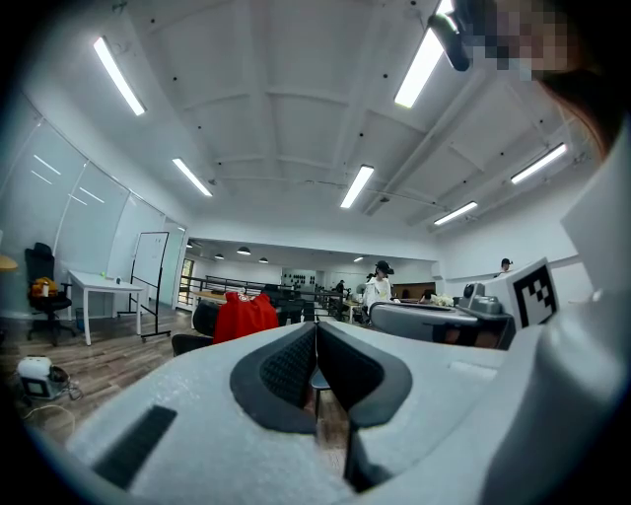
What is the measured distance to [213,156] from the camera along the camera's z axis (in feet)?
9.240

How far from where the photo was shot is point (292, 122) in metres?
2.213

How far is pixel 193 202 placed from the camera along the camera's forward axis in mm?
3785

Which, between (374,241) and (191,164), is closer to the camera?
(191,164)

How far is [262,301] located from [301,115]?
9.716ft

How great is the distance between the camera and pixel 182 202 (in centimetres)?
332.5

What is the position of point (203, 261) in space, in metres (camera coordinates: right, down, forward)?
(-5.058, 0.600, 5.782)

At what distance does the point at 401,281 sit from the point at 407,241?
1713 millimetres

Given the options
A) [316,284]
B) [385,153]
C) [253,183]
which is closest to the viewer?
[385,153]

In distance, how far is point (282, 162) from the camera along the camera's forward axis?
3184mm

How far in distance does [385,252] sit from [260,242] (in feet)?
12.276

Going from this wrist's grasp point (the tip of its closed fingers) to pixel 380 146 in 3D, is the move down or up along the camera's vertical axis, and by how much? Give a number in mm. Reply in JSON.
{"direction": "up", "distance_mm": 2056}

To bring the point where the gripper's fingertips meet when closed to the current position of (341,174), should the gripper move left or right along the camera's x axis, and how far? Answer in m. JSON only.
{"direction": "right", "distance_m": 0.614}

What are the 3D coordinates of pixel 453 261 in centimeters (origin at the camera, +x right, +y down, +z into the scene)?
(463.9, 44.9, 396.0)

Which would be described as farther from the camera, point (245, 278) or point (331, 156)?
point (245, 278)

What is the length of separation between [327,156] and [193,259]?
6924mm

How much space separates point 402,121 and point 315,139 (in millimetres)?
1640

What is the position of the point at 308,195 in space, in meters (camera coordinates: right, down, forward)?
(-0.227, -1.599, 4.339)

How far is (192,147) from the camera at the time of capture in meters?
2.269

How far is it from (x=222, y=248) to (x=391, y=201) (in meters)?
6.699

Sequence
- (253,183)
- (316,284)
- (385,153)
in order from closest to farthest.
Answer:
1. (385,153)
2. (253,183)
3. (316,284)

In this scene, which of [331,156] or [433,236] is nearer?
[331,156]

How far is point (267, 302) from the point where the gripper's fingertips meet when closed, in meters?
0.463

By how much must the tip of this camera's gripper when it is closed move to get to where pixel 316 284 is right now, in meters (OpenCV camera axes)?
(0.042, 1.278, 5.292)

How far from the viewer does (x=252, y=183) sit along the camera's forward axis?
3.855 meters

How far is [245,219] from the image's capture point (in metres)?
4.136

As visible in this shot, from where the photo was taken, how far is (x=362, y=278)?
17.760 ft
